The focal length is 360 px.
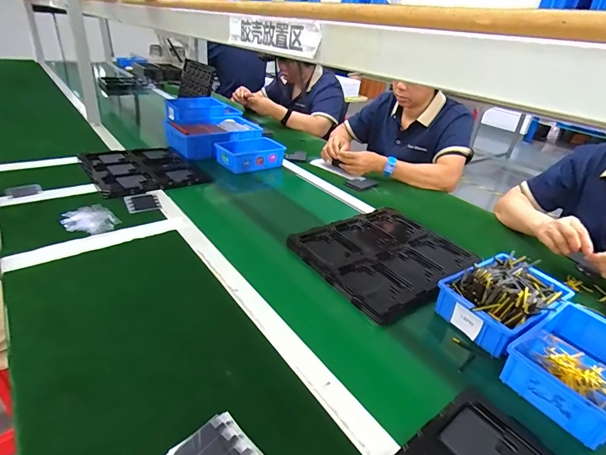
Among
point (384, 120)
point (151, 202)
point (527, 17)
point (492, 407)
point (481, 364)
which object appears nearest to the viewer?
point (527, 17)

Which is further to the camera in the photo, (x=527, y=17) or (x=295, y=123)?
(x=295, y=123)

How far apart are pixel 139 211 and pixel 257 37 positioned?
534 millimetres

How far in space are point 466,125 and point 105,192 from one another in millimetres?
1106

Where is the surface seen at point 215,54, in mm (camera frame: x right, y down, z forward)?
(-459, -905, 1893)

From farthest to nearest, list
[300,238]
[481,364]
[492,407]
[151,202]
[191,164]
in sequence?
[191,164]
[151,202]
[300,238]
[481,364]
[492,407]

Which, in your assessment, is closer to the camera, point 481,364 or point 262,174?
point 481,364

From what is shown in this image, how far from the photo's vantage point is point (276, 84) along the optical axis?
185.8 cm

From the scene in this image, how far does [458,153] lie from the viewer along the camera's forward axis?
1.187 metres

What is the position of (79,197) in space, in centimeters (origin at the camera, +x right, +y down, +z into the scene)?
(-54.9, -7.5, 89.1)

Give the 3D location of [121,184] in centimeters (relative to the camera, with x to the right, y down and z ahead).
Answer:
(-48.6, -11.7, 97.2)

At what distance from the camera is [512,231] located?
37.50 inches

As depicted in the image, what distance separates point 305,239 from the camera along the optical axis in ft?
2.571

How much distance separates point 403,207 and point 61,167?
972mm

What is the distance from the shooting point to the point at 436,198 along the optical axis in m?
1.096

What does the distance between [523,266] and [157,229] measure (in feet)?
2.445

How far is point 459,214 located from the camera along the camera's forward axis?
40.31 inches

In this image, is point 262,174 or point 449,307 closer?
point 449,307

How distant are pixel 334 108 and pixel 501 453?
155.8cm

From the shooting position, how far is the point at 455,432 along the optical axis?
0.436 meters

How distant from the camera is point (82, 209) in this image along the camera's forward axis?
80.8 cm

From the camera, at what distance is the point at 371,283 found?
67.7 cm

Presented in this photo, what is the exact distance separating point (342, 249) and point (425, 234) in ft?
0.759
